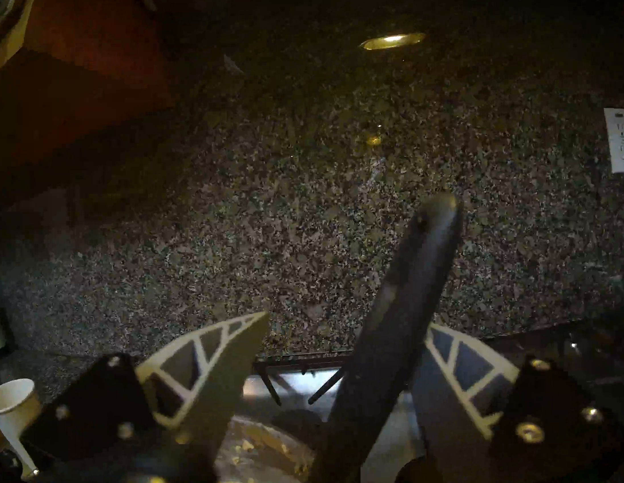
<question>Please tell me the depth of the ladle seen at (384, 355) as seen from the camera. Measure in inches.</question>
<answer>about 3.0 in</answer>
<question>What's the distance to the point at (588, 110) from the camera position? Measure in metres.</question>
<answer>about 0.341 m</answer>
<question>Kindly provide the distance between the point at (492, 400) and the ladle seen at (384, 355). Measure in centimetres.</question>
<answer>about 3.2 cm</answer>
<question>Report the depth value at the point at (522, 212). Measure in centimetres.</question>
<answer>about 38.9 cm</answer>
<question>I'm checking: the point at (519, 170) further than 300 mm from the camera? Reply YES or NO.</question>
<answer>YES</answer>
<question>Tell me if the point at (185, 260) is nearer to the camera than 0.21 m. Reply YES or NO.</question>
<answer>NO</answer>
